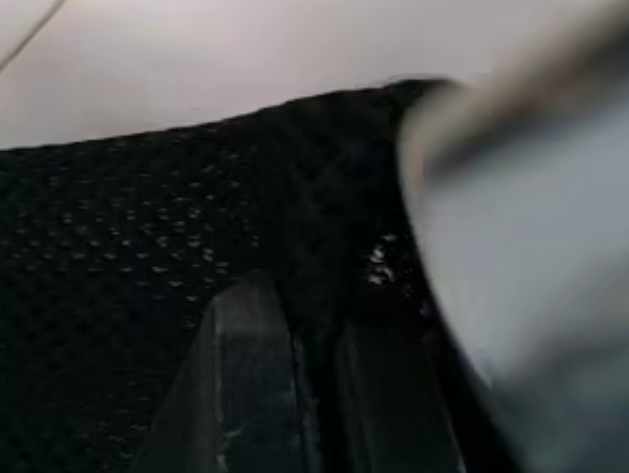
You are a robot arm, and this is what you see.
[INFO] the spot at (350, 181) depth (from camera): 3.3 inches.
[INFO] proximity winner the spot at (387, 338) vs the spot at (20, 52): The spot at (387, 338).
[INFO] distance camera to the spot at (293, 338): 2.9 inches.
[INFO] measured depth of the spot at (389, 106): 3.5 inches.
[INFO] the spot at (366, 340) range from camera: 2.8 inches.
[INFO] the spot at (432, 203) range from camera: 2.8 inches.
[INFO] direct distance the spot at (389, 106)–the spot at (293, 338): 1.1 inches.
